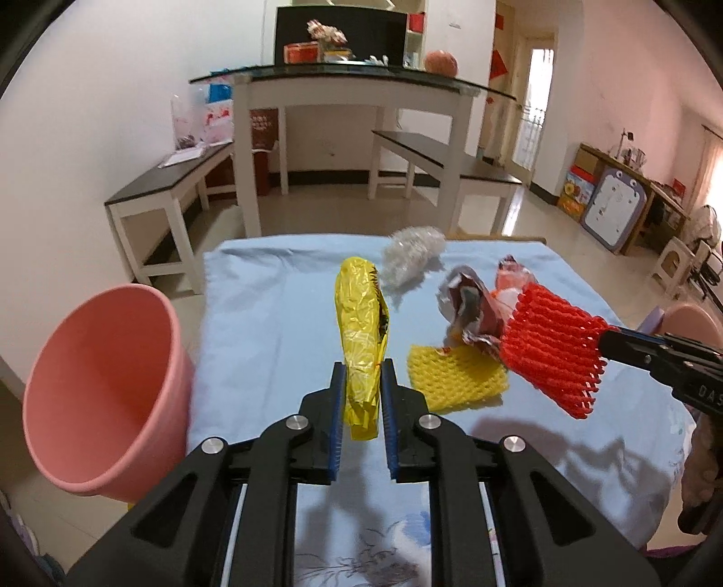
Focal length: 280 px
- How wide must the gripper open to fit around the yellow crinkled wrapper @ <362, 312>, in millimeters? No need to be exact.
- 21 mm
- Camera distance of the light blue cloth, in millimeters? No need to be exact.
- 230 mm
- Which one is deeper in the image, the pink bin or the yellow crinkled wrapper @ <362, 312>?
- the pink bin
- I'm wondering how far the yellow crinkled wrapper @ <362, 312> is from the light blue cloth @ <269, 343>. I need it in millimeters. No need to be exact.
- 127 mm
